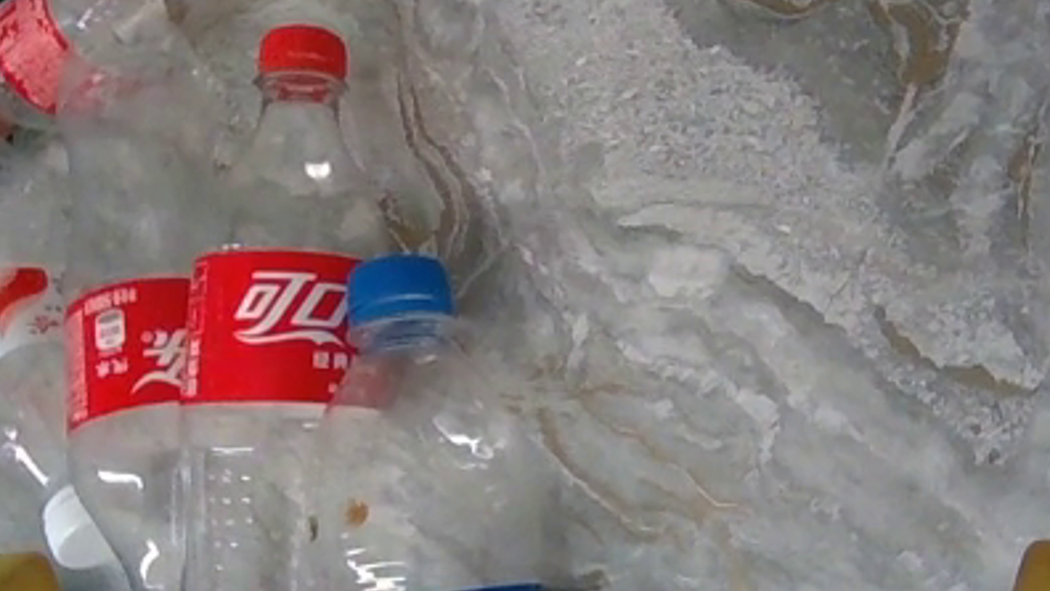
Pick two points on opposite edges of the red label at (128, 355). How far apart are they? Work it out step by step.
True span ~ 4.3 cm
Edge pixels: (128, 282), (128, 406)
Span in pixels = 406 - 282 = 124 px
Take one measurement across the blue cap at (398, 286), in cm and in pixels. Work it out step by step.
True span ~ 2.9 cm
Edge pixels: (348, 293), (448, 281)
Span in pixels = sqrt((448 - 348)**2 + (293 - 281)**2) = 101 px
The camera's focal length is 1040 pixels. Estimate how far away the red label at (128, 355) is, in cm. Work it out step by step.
Depth = focal length * true span / span in pixels = 1040 * 4.3 / 124 = 36.1 cm
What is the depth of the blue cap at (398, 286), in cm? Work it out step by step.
Depth = focal length * true span / span in pixels = 1040 * 2.9 / 101 = 29.9 cm
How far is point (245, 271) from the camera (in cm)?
31.0
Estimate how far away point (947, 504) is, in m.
0.233
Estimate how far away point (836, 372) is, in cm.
25.5
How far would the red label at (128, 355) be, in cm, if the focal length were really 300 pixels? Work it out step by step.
Depth = focal length * true span / span in pixels = 300 * 4.3 / 124 = 10.4 cm
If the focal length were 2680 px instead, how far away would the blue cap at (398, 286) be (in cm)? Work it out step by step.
Depth = focal length * true span / span in pixels = 2680 * 2.9 / 101 = 77.0 cm
